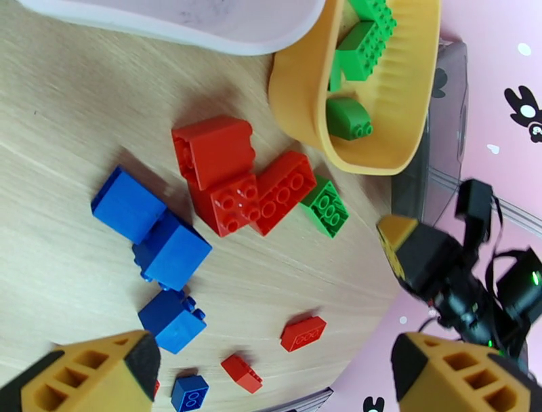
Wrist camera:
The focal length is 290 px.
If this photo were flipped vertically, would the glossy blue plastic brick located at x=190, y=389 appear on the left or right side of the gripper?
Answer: left
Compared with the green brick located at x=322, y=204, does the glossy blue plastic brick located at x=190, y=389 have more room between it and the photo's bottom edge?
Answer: no
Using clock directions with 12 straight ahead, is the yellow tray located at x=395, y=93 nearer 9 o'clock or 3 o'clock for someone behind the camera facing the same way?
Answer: 3 o'clock
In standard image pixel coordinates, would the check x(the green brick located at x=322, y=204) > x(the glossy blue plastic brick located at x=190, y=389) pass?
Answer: yes
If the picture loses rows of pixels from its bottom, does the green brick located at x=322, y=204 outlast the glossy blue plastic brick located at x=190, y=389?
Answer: yes
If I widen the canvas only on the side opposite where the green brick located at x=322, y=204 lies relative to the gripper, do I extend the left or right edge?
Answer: left
